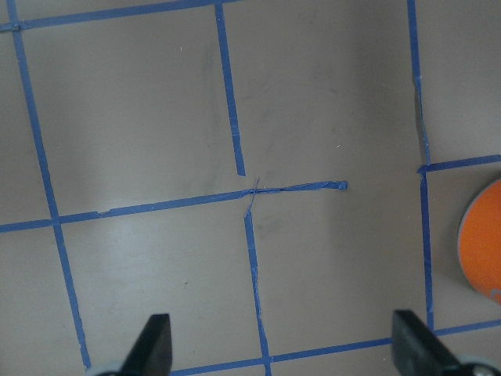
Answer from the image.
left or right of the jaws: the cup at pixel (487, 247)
right

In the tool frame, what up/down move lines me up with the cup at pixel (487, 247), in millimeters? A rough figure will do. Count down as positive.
39

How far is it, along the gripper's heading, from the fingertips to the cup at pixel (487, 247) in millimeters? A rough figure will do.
269

